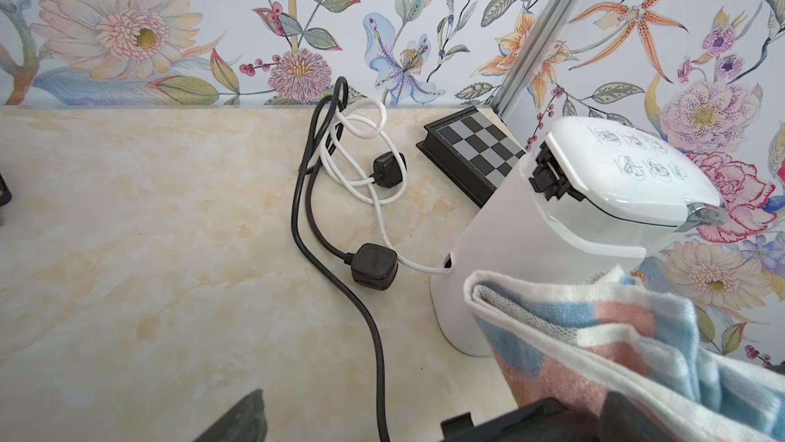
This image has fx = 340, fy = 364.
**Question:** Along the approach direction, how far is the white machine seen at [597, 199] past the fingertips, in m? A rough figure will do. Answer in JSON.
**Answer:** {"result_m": 0.15}

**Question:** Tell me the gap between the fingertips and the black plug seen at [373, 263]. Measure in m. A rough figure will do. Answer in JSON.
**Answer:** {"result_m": 0.26}

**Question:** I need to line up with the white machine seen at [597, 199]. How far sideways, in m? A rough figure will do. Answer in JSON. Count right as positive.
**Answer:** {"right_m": 0.11}

